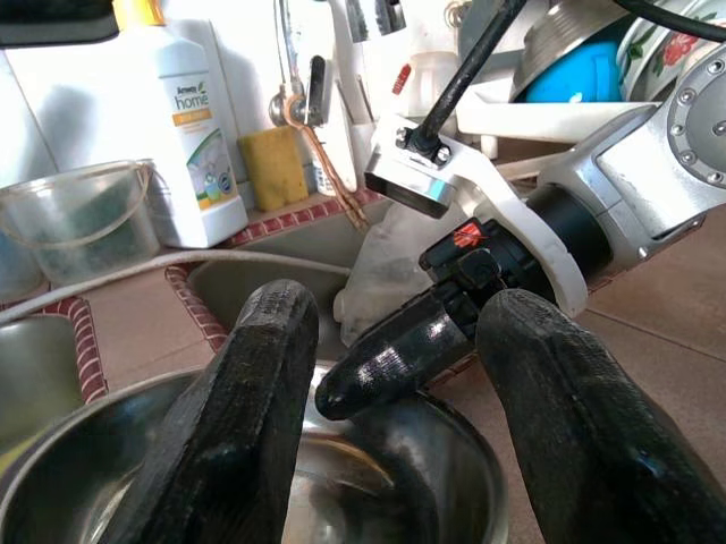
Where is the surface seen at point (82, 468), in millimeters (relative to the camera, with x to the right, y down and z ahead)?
(-106, 74, 170)

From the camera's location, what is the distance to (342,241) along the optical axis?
56.2 cm

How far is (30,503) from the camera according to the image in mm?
144

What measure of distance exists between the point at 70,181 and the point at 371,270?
0.972ft

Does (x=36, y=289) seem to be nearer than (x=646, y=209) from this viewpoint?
No

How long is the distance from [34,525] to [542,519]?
6.09 inches

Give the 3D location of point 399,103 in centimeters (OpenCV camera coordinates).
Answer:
(4.6, -22.2, 61.3)

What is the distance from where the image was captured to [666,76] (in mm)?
470

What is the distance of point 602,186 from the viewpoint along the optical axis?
184 millimetres

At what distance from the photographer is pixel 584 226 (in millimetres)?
184

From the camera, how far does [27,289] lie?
1.389 feet

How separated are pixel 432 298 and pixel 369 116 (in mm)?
435

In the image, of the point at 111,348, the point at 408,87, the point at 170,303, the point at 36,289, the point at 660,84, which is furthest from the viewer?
the point at 408,87

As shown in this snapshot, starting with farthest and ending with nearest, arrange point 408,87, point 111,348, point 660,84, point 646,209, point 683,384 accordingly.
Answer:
point 408,87 > point 660,84 > point 111,348 > point 683,384 > point 646,209

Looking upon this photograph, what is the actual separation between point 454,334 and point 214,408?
0.125m

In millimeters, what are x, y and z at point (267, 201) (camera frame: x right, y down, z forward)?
(-119, -83, 553)

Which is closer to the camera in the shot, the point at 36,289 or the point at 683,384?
the point at 683,384

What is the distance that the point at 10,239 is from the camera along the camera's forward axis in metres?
0.407

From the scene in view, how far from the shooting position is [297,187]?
0.571 metres

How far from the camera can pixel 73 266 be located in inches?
15.39

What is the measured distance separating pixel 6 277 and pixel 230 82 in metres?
0.303

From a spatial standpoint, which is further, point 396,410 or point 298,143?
point 298,143

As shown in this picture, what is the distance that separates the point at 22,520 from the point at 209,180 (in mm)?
358
